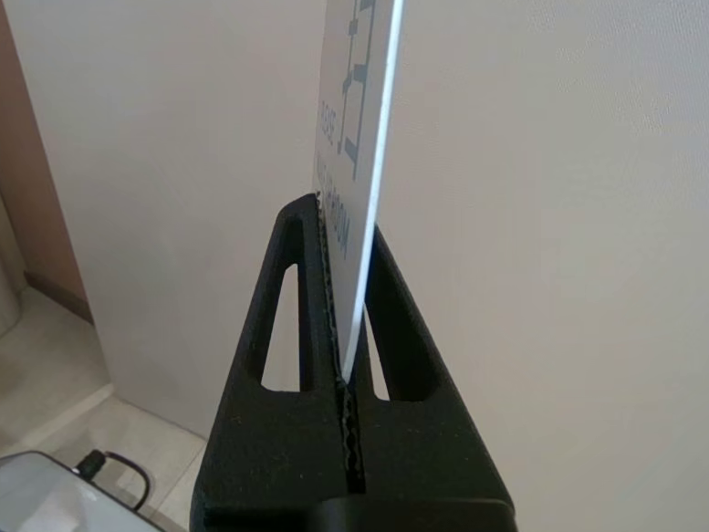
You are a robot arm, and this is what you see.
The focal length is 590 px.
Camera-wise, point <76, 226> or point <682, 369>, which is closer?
point <682, 369>
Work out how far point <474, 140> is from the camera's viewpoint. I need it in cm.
42.3cm
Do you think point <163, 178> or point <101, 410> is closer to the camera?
point <163, 178>
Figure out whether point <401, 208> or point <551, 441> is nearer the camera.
point <401, 208>
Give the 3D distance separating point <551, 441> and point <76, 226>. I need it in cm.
58.2cm
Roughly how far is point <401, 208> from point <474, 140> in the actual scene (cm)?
8.7cm
